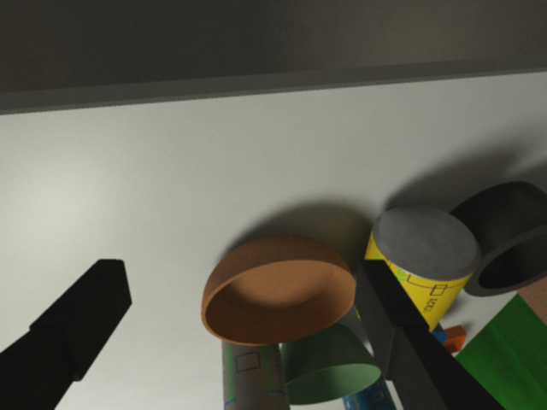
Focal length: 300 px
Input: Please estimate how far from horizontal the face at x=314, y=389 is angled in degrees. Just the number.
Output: 77
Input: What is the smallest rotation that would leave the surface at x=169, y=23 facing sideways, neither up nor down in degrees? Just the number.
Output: 90
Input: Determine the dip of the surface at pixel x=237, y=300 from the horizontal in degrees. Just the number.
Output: 0
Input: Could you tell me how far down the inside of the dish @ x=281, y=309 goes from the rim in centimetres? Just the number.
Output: 3.1
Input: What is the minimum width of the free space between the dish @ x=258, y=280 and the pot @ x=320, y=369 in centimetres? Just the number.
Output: 4.1
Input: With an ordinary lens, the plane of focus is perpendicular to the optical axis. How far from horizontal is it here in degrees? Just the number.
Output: 43
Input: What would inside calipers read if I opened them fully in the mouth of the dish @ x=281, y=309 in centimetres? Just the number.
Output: 13.1
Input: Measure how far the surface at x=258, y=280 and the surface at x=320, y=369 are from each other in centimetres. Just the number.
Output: 12.8
